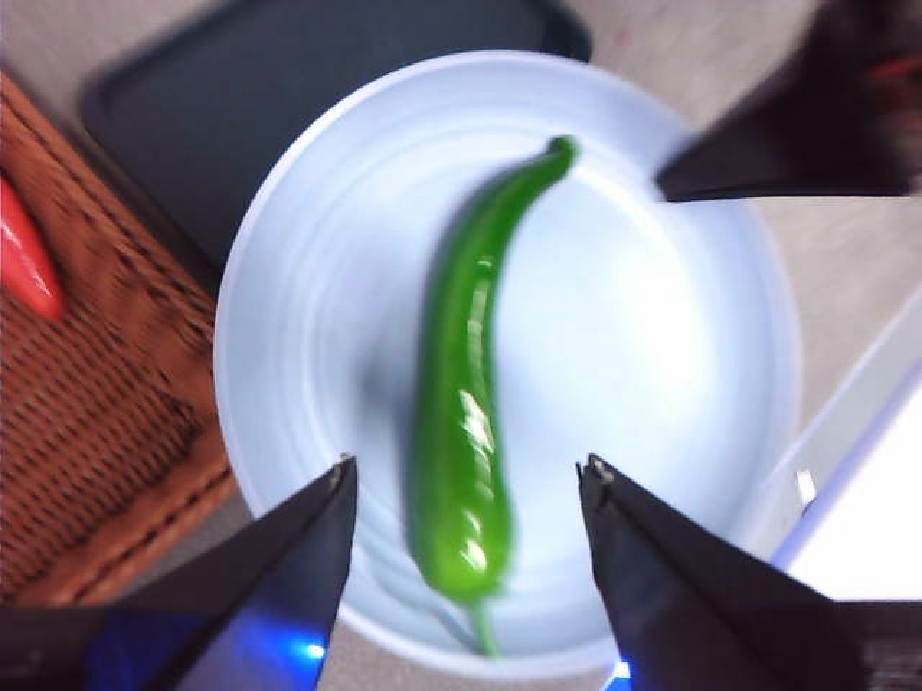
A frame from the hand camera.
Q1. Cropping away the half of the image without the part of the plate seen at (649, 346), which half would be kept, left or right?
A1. right

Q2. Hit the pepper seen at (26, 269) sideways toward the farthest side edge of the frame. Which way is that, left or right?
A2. right

